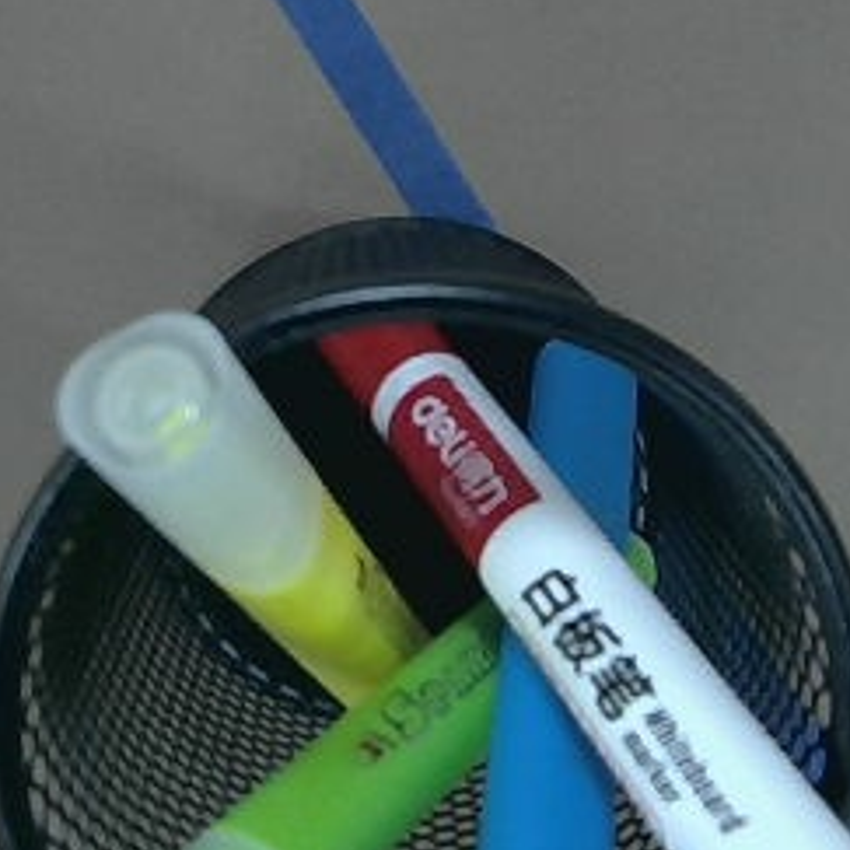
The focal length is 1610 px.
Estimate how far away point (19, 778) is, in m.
0.163
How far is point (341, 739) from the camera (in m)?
0.186
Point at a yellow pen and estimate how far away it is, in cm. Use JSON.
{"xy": [162, 414], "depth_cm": 13.9}
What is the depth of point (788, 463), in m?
0.157
